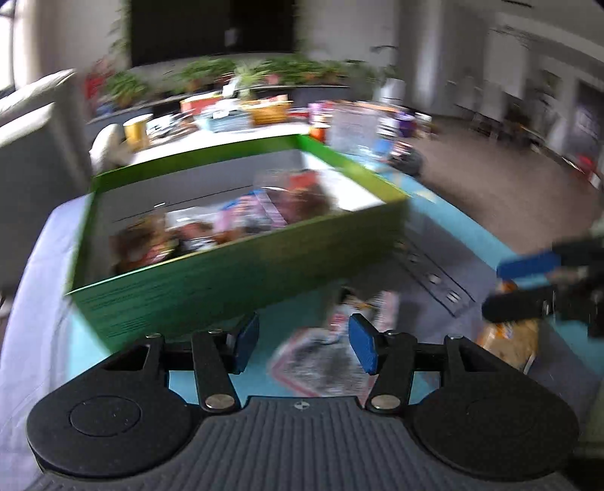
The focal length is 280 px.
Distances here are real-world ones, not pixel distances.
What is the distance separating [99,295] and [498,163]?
3389mm

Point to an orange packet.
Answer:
[510, 338]

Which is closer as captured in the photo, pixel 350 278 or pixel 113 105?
pixel 350 278

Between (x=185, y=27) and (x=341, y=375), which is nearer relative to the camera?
(x=341, y=375)

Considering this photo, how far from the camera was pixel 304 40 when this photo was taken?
2267 mm

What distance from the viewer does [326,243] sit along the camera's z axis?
0.677ft

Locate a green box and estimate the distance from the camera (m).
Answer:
[211,287], 0.178 m

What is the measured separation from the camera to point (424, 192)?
1.281 ft

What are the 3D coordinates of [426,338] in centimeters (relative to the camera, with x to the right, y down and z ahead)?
(9.5, 6.5, 19.4)

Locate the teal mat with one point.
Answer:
(261, 340)

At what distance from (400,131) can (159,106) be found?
86.37 inches

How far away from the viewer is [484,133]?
133.92 inches

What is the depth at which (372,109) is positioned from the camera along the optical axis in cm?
40.7

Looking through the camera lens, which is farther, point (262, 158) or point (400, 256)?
point (262, 158)

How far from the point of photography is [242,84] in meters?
1.131

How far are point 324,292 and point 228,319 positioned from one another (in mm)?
80

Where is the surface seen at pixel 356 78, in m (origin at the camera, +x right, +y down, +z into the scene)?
(0.614, -1.944, 2.688)

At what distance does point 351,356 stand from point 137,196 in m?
0.294

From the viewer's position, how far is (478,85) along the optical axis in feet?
9.669

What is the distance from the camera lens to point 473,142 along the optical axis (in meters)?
2.939
